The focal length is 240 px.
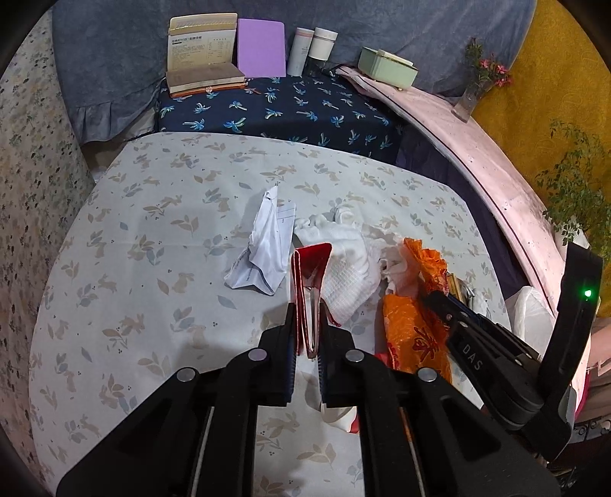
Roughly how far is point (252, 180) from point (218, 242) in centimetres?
10.6

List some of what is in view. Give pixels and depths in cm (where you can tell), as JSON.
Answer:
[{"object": "green box", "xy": [385, 69], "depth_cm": 60.6}, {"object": "leaf-print table", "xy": [152, 268], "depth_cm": 20.4}, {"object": "white cloth", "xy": [348, 260], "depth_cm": 20.3}, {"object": "purple notebook", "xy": [261, 48], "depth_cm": 54.1}, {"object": "folded red envelope", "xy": [311, 268], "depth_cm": 13.3}, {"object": "open book", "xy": [202, 56]}]

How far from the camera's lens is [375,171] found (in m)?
0.373

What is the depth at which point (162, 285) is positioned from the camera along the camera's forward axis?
0.198 metres

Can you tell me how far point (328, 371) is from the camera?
0.241 ft

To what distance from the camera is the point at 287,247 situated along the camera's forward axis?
0.788 ft

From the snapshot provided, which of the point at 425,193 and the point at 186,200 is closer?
the point at 186,200

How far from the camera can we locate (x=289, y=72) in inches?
26.03

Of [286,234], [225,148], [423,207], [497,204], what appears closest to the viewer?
[286,234]

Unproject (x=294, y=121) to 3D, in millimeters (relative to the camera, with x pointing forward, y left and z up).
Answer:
(480, 28, 288)

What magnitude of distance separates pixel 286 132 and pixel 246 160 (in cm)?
22.5

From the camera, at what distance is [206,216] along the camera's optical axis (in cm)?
25.4

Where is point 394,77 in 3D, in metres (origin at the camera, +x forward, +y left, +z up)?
(0.638, -0.315, 0.611)

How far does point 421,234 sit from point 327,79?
0.752 meters

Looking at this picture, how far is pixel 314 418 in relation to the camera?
167 millimetres

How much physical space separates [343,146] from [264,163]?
15.49 inches

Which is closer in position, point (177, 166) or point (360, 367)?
point (360, 367)

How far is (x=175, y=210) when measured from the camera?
0.814ft
